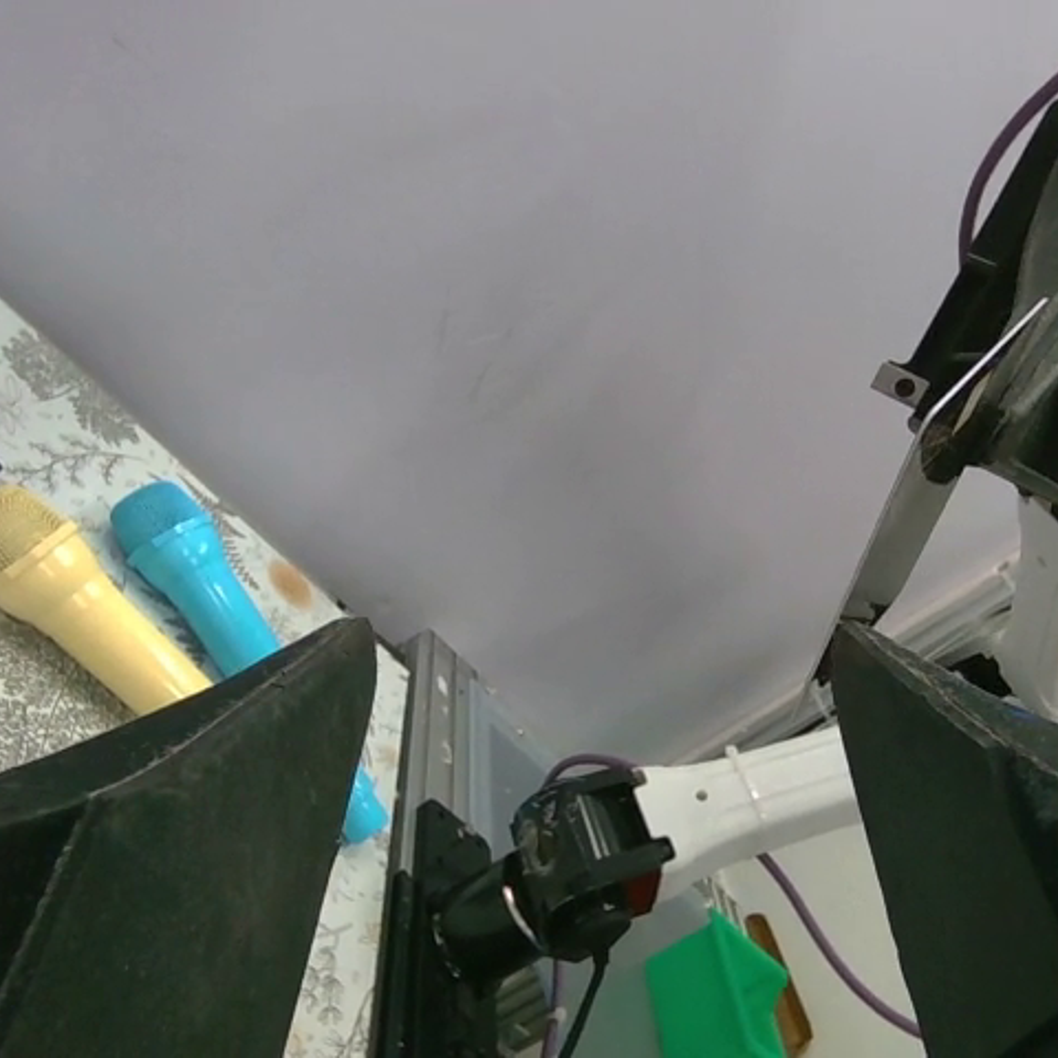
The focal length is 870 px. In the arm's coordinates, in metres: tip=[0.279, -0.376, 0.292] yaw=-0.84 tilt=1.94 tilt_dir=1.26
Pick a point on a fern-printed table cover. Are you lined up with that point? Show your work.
Fern-printed table cover: pixel (7, 699)
Spot straight below the gripper: left of the image
Gap right in the image ~ -0.074 m (measured parallel to the ground, though from here the point appears right of the landing spot)
Gap up in the image ~ 0.199 m
Image right, in the arm's axes = (cos(yaw), sin(yaw)) = (cos(-0.84), sin(-0.84)) = (0.667, -0.745)
Image up, in the arm's axes = (-sin(yaw), cos(yaw)) = (0.745, 0.667)
Move = gap right * image right + gap up * image up = -0.074 * (0.667, -0.745) + 0.199 * (0.745, 0.667) = (0.099, 0.188) m
New position = tip + move = (0.279, -0.376) + (0.099, 0.188) = (0.378, -0.188) m
Distance to move = sqrt(0.099**2 + 0.188**2) = 0.212 m
Lined up (within 0.02 m)? 0.212 >= 0.02, so no
